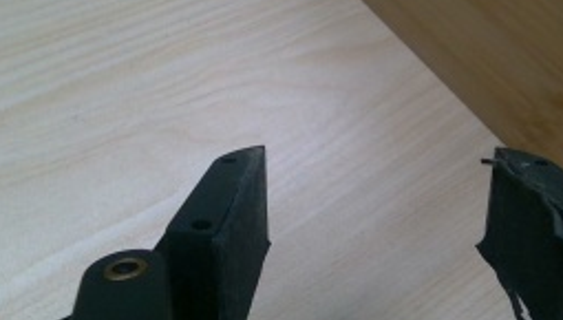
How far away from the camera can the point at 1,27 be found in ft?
0.645

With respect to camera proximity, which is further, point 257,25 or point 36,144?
point 257,25

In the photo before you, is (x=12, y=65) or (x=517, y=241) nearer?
(x=517, y=241)

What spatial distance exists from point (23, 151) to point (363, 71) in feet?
0.395

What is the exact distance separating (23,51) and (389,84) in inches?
5.39

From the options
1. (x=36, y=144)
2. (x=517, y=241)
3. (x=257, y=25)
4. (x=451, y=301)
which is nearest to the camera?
(x=517, y=241)

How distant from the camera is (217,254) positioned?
7.3 centimetres

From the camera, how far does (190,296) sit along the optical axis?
0.075 meters

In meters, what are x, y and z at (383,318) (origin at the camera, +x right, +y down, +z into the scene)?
(0.029, 0.046, 0.135)

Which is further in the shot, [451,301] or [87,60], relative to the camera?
[87,60]

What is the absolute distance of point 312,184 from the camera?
158 mm

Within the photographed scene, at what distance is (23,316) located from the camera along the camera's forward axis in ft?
0.456

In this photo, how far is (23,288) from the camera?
0.469 ft

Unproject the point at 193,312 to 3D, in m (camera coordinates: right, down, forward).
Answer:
(-0.013, 0.024, 0.076)

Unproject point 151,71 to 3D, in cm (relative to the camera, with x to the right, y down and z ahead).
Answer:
(-4.7, -3.3, 18.4)

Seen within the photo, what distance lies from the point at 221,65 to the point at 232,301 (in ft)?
0.401

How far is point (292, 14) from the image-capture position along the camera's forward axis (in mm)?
199

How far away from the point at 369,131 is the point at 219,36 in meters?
0.072

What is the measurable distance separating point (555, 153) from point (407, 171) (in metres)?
0.048

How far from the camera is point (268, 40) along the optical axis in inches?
7.53

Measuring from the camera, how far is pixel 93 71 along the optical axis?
184mm

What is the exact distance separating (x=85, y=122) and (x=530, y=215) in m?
0.146

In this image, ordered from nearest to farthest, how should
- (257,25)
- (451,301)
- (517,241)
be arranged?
1. (517,241)
2. (451,301)
3. (257,25)
